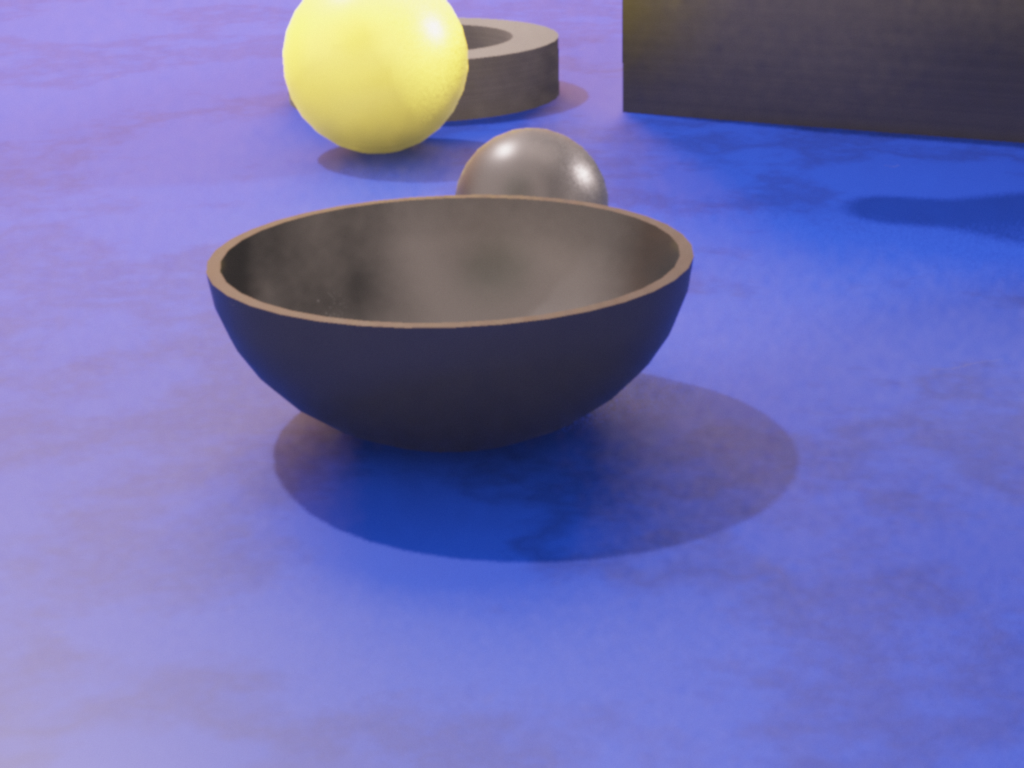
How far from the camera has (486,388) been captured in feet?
1.202

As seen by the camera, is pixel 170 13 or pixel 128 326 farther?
pixel 170 13

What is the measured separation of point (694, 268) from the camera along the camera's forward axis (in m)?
0.527

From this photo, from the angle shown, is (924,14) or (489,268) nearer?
(489,268)

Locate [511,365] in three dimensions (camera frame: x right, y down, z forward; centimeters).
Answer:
(0.0, -0.4, 36.4)

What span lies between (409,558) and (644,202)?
276 mm

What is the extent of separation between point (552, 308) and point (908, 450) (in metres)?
0.097

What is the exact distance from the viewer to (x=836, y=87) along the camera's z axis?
0.695 metres

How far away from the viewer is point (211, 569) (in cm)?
34.6

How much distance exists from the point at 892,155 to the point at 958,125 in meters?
0.039

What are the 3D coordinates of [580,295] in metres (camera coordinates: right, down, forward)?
(0.016, -0.021, 0.444)

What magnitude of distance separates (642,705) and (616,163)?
383mm

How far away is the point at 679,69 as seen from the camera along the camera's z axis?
72.2 cm

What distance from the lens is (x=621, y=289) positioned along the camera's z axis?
43.5 cm

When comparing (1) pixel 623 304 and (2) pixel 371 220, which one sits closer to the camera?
(1) pixel 623 304

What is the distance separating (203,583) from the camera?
340 mm

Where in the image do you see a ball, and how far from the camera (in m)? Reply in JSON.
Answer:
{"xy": [375, 70], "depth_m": 0.638}

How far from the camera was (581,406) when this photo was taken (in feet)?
1.264
